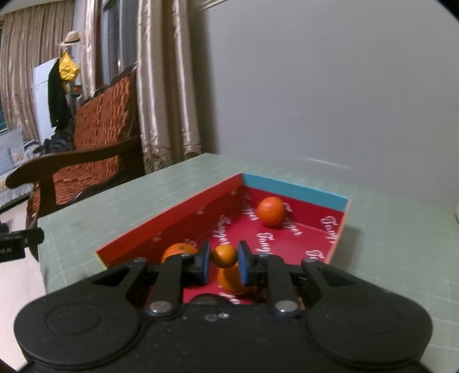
The estimated depth of the orange located at (x=270, y=211) from the camera is 27.5 centimetres.
The breadth of the orange located at (x=270, y=211) is about 3.7 centimetres.
